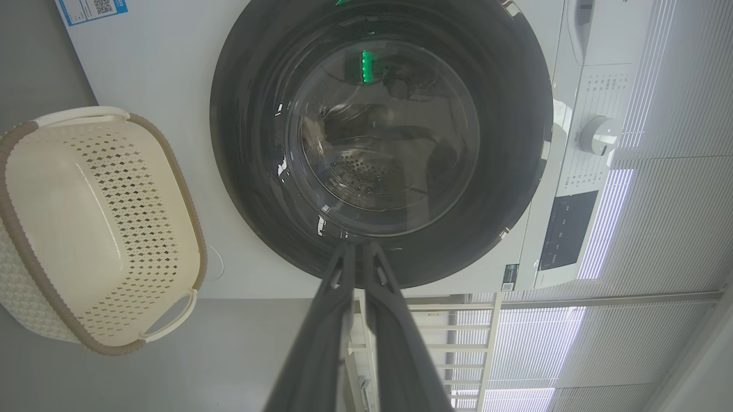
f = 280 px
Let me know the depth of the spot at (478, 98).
38.9 centimeters

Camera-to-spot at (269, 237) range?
47.9 centimeters

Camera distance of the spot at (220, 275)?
58.0 centimeters

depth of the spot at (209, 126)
43.4 centimeters

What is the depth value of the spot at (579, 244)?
50.5 centimeters

